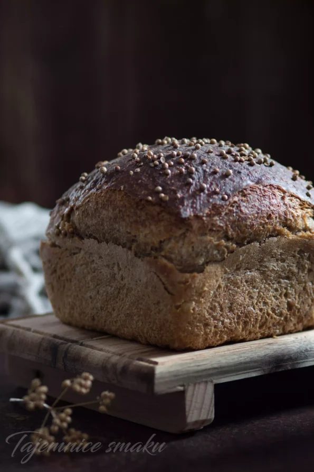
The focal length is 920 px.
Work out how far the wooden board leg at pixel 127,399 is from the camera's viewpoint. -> ~0.629m
